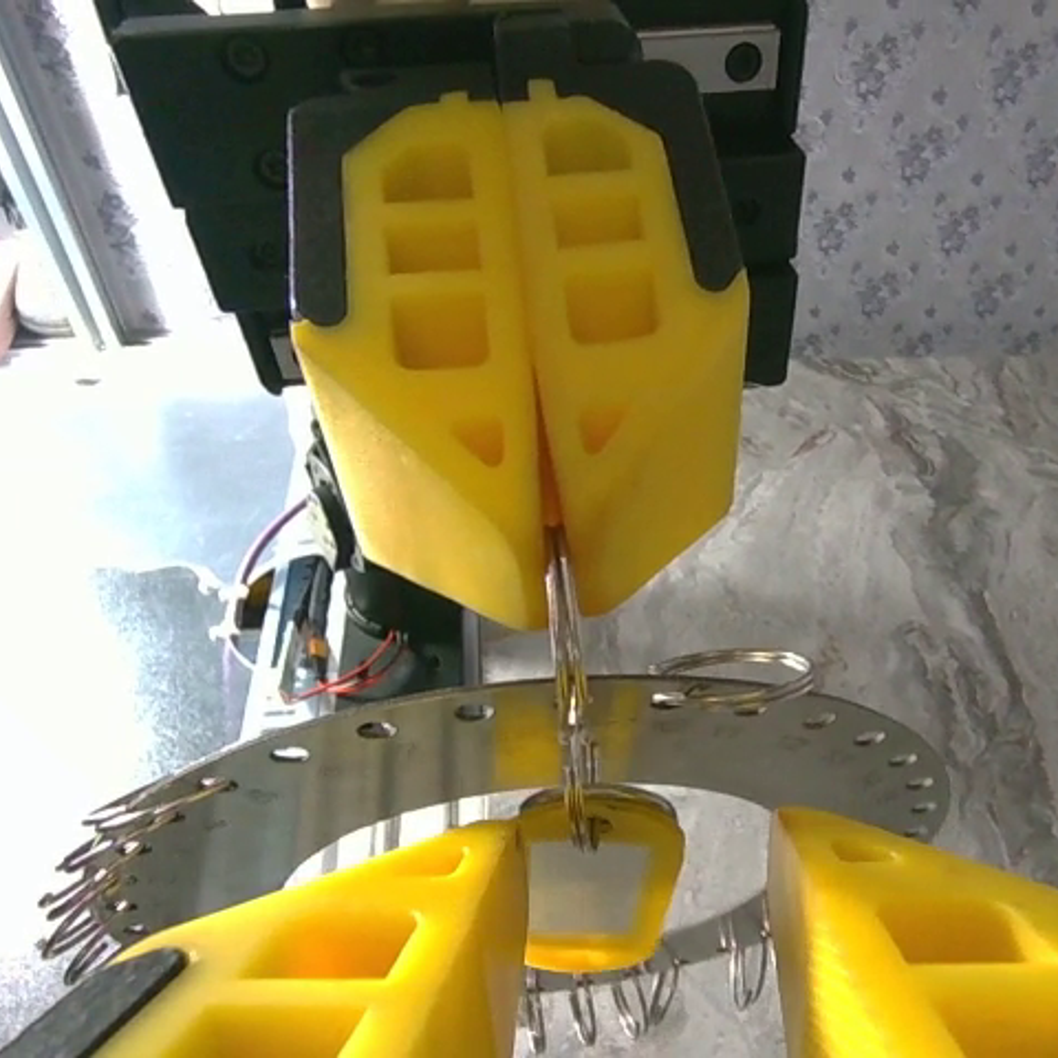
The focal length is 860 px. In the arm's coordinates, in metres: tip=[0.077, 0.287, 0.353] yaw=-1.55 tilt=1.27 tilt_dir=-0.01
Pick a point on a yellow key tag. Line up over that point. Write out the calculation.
Yellow key tag: at (600, 902)
Where the gripper would land: (641, 903)
Offset right in the picture ~ -0.004 m
Offset up in the picture ~ 0.002 m
Picture right, in the arm's axes = (cos(yaw), sin(yaw)) = (cos(-1.55), sin(-1.55)) = (0.021, -1.000)
Picture up, in the arm's axes = (-sin(yaw), cos(yaw)) = (1.000, 0.021)
Move = offset right * picture right + offset up * picture up = -0.004 * (0.021, -1.000) + 0.002 * (1.000, 0.021) = (0.002, 0.004) m
New position = tip + move = (0.077, 0.287) + (0.002, 0.004) = (0.079, 0.291) m
Distance to move = sqrt(0.002**2 + 0.004**2) = 0.004 m
Lined up before moving (within 0.02 m)? 0.004 < 0.02, so yes
